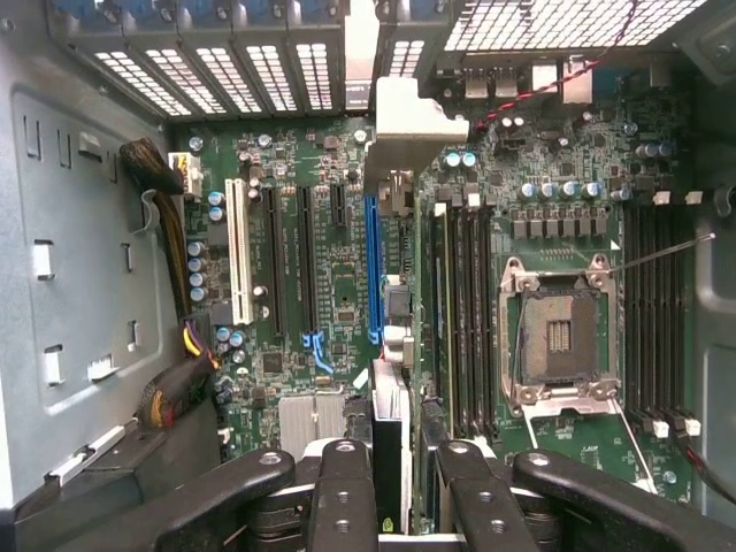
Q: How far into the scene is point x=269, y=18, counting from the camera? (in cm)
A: Approximately 16.7 cm.
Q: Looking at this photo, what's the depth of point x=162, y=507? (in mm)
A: The camera is 85 mm from point x=162, y=507.
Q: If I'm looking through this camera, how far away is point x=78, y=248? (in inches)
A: About 7.1 in.
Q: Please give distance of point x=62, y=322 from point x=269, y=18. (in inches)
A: My estimate is 5.4 in.
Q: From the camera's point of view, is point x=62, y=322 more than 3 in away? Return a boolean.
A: True
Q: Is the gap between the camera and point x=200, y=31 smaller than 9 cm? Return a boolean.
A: False
